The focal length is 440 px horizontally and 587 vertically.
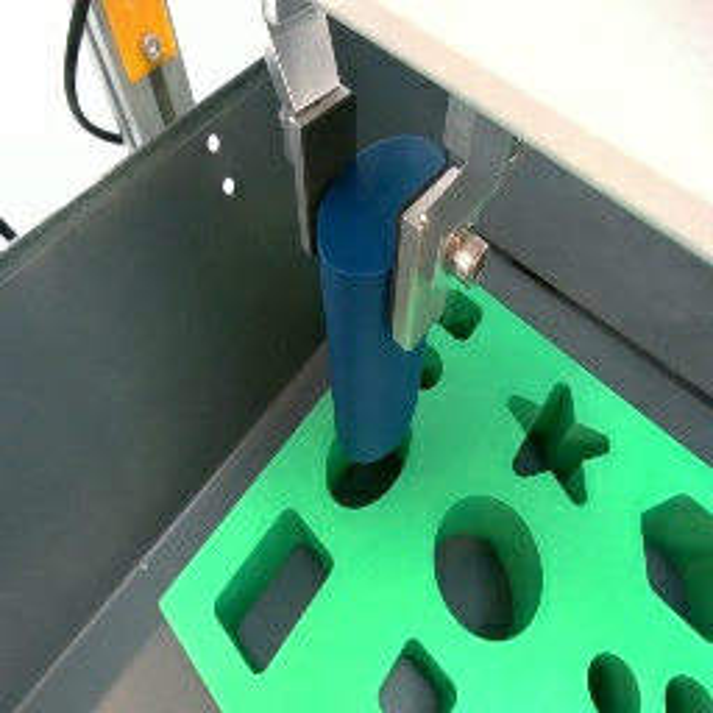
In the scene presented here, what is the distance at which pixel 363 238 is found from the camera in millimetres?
127

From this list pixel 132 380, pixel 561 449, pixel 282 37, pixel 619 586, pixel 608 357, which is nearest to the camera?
pixel 282 37

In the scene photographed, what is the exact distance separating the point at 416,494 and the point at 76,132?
1.522ft

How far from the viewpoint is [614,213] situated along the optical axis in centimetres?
31.7

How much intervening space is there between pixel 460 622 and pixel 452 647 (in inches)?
2.14

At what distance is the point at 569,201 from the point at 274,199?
0.23 meters

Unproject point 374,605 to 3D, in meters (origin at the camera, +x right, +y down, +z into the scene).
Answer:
(0.012, 0.089, 0.205)

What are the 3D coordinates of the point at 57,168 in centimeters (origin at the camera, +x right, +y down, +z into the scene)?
(-29.6, -14.3, 43.6)

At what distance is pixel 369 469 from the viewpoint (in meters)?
0.28

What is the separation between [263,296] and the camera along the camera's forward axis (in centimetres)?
28.0

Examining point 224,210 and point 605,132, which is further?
point 224,210

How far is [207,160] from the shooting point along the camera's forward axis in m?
0.23

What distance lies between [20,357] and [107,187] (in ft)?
0.23

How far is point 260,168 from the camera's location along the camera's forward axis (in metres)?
0.25

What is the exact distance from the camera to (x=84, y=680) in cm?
23.7

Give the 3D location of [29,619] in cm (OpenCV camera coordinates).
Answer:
(-16.7, 10.3, 22.5)

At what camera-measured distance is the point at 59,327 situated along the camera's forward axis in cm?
20.0

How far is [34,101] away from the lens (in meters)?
0.48

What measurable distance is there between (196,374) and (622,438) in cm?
24.5

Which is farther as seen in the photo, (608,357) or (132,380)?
(608,357)

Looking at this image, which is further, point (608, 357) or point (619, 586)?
point (608, 357)

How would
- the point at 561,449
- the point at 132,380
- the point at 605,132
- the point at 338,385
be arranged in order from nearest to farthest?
the point at 605,132 < the point at 338,385 < the point at 132,380 < the point at 561,449

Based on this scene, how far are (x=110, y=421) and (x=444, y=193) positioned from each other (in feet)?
0.66
